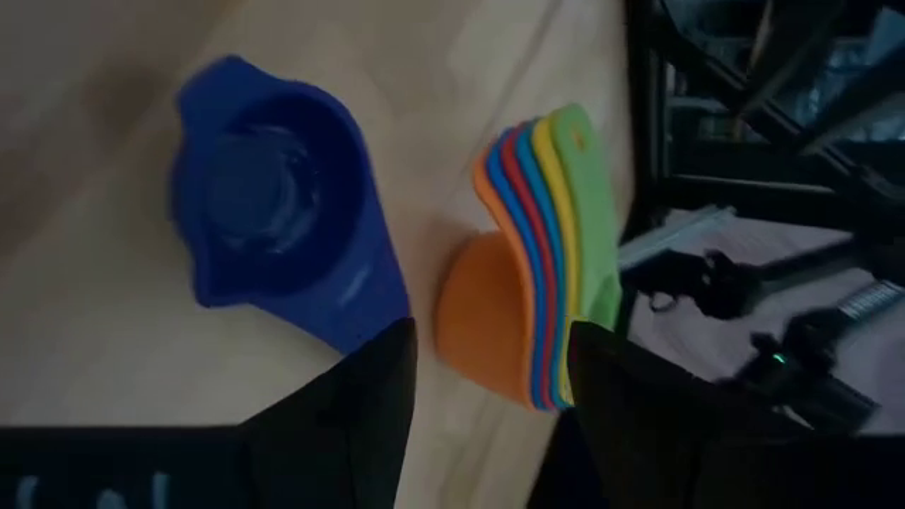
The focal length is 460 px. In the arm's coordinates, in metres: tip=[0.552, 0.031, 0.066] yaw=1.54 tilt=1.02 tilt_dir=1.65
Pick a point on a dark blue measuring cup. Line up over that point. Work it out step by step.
Dark blue measuring cup: pixel (276, 212)
Where the gripper would land: (344, 301)
Gap right in the image ≈ -0.012 m
Gap up in the image ≈ 0.027 m
Image right, in the arm's axes = (cos(yaw), sin(yaw)) = (cos(1.54), sin(1.54)) = (0.031, 1.000)
Image up, in the arm's axes = (-sin(yaw), cos(yaw)) = (-1.000, 0.031)
Move = gap right * image right + gap up * image up = -0.012 * (0.031, 1.000) + 0.027 * (-1.000, 0.031) = (-0.027, -0.011) m
Goal = tip + move = (0.552, 0.031) + (-0.027, -0.011) = (0.525, 0.020) m
Length of the move = sqrt((-0.027)^2 + (-0.011)^2) = 0.029 m
Already lined up (within 0.02 m)? 0.029 >= 0.02, so no
